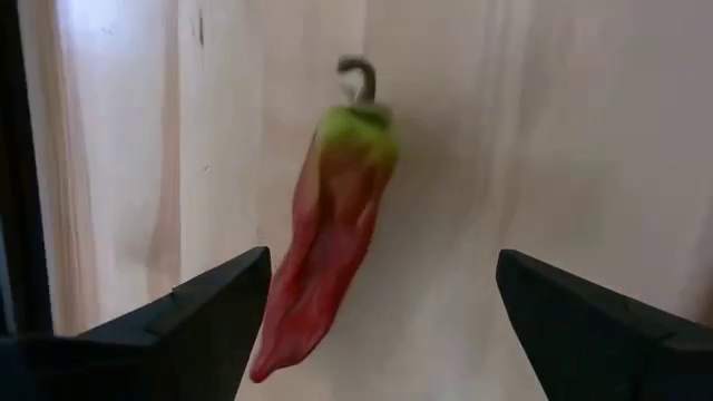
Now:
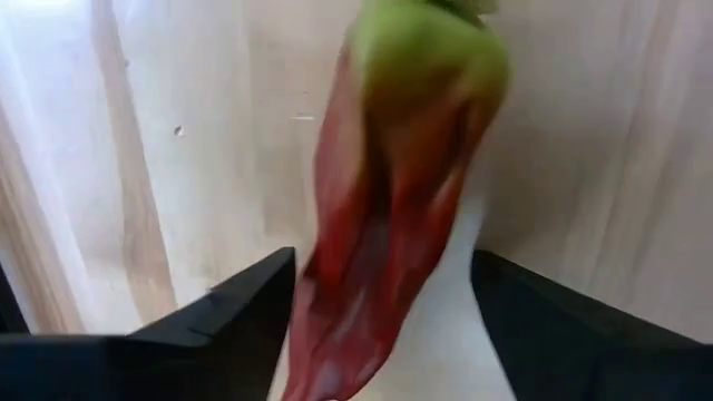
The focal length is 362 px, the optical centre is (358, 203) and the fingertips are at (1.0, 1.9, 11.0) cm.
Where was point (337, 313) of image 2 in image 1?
[297, 293]
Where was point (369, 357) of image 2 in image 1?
[316, 328]
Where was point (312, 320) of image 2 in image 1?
[282, 296]
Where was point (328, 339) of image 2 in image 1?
[290, 313]
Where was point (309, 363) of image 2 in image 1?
[276, 331]
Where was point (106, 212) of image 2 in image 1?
[142, 221]
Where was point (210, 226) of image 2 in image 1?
[217, 234]
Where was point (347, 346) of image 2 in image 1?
[301, 320]
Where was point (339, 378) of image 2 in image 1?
[294, 344]
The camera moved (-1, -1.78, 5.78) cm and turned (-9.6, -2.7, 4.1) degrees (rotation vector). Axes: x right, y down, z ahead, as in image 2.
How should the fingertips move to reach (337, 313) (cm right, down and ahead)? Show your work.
Same point in image 1: (297, 293)
Lens distortion: small
Corrected for the turn = (297, 293) rotated by (9.6, 2.7, -4.1) degrees = (320, 234)
Parallax in y = 234 − 313 = -79 px
Pixels from centre = 234 − 203 = 31 px
Depth = (focal length × move down − pixels from centre × move ahead) ÷ parallax = (362 × (-1.78) − 31 × 5.78) ÷ (-79) = (-644.36 − 179.18) ÷ (-79) = -823.54 ÷ (-79) = 10.4 cm
Right of the camera = (x − centre x) × depth ÷ focal length = (337 − 358) × 10.4 ÷ 362 = -0.6 cm
Down from the camera = (y − centre y) × depth ÷ focal length = (313 − 203) × 10.4 ÷ 362 = 3.2 cm
From the fingertips = (right, down, depth) − fingertips = (-0.6, 3.2, 10.4) − (1.0, 1.9, 11.0) = (-1.6, 1.3, -0.6) cm
Would closing now pinch that exact spot? yes
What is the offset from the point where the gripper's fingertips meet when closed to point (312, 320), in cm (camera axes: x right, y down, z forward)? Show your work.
Same point in image 1: (282, 296)
Lens distortion: small
Corrected for the turn = (282, 296) rotated by (9.6, 2.7, -4.1) degrees = (306, 237)
Parallax in y = 237 − 320 = -83 px
Pixels from centre = 237 − 203 = 34 px
Depth = (focal length × move down − pixels from centre × move ahead) ÷ parallax = (362 × (-1.78) − 34 × 5.78) ÷ (-83) = (-644.36 − 196.52) ÷ (-83) = -840.88 ÷ (-83) = 10.1 cm
Right of the camera = (x − centre x) × depth ÷ focal length = (312 − 358) × 10.1 ÷ 362 = -1.3 cm
Down from the camera = (y − centre y) × depth ÷ focal length = (320 − 203) × 10.1 ÷ 362 = 3.3 cm
From the fingertips = (right, down, depth) − fingertips = (-1.3, 3.3, 10.1) − (1.0, 1.9, 11.0) = (-2.3, 1.4, -0.9) cm
Would closing now pinch that exact spot? maybe
